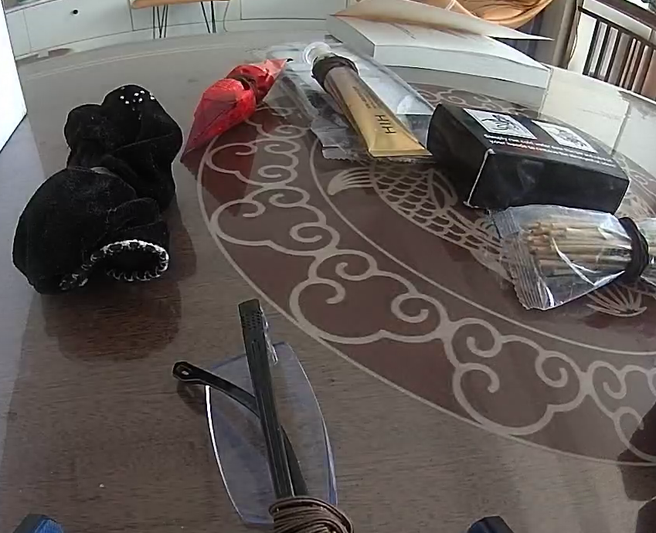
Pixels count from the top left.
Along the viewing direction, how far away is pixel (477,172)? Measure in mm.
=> 217 mm
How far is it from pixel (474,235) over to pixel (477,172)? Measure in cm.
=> 3.1 cm
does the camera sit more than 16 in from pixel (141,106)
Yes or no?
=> No
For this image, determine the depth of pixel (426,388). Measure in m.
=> 0.144 m
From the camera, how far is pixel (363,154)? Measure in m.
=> 0.247 m
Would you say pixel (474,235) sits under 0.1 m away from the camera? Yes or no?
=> No
